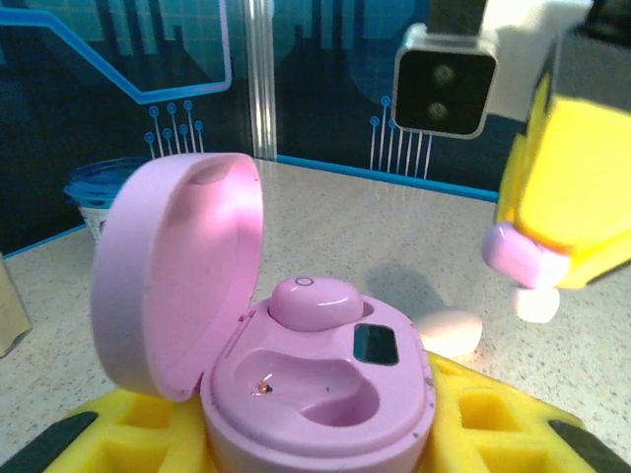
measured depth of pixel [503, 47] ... 6 in
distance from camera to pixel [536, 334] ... 13 in
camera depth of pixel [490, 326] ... 14 in
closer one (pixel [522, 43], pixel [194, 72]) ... pixel [522, 43]
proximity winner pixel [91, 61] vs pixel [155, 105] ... pixel [91, 61]
